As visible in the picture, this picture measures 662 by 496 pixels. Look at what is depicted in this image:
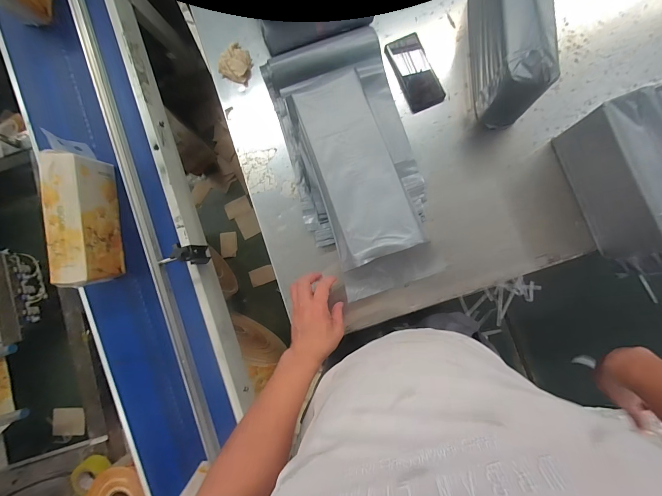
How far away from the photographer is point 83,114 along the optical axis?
0.844m

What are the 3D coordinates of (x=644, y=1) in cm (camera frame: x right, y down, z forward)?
(67.7, -53.3, 64.4)

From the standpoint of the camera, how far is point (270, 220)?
0.665 metres

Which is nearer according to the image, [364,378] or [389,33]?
[364,378]

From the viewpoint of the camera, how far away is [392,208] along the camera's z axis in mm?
528

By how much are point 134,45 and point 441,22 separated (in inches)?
32.90

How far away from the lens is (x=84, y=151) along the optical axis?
816mm

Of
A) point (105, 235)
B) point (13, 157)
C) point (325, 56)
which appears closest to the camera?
point (325, 56)

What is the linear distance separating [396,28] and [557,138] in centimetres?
42.6

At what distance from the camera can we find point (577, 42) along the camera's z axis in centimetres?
65.0

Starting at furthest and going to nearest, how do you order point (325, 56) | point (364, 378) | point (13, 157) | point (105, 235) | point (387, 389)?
1. point (13, 157)
2. point (105, 235)
3. point (325, 56)
4. point (364, 378)
5. point (387, 389)

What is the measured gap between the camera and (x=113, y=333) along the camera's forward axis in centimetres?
85.6

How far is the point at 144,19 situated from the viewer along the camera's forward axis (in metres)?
1.056

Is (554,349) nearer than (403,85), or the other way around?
(403,85)

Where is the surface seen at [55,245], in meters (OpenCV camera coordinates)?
(-0.659, -0.006, 0.716)

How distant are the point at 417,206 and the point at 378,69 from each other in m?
0.312

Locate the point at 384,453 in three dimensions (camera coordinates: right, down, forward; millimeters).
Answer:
(42, 161, 233)

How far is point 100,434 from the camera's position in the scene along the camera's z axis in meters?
1.278

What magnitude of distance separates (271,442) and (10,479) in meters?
1.734

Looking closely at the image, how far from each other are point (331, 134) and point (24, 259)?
5.611ft

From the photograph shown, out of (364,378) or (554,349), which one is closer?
(364,378)

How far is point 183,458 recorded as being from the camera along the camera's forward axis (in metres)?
0.859

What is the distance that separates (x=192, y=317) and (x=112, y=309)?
10.95 inches
